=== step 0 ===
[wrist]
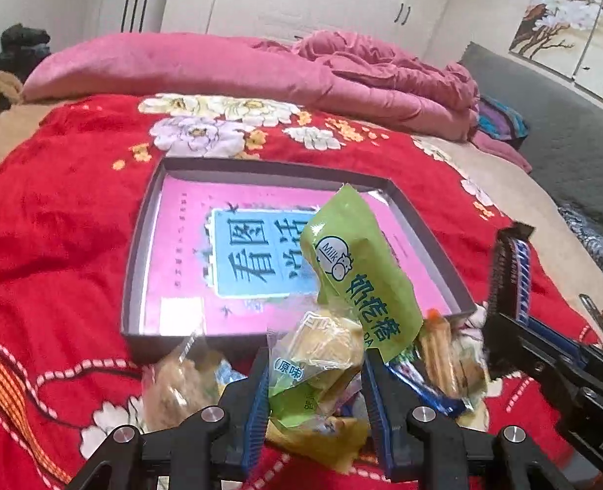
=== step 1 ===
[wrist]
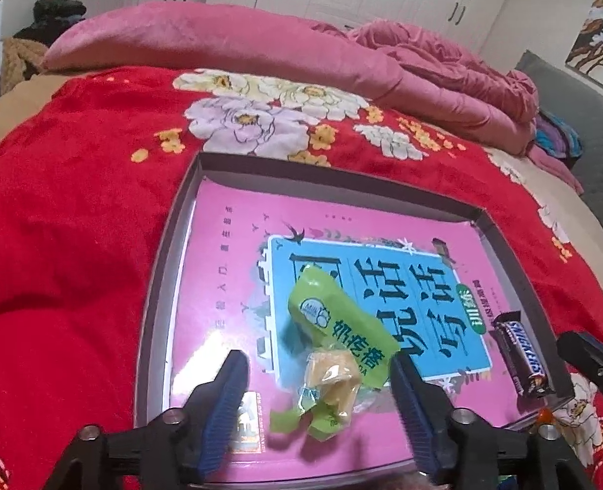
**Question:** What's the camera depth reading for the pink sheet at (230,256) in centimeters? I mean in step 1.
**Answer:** 20.1 cm

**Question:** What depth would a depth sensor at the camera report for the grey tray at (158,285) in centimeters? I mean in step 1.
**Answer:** 15.0 cm

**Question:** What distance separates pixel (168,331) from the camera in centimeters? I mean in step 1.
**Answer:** 15.2 cm

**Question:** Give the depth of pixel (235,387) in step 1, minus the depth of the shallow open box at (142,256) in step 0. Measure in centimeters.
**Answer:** -13.3 cm

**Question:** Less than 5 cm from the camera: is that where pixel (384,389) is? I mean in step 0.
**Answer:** nope

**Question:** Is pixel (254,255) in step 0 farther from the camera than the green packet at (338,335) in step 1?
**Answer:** yep

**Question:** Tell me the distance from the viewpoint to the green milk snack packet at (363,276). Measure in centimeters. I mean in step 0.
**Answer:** 12.1 cm

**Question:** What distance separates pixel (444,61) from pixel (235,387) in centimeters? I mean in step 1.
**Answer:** 101.8 cm

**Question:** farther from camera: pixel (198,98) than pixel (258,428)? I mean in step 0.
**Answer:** yep

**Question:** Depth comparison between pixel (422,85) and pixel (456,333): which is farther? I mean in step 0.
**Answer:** pixel (422,85)

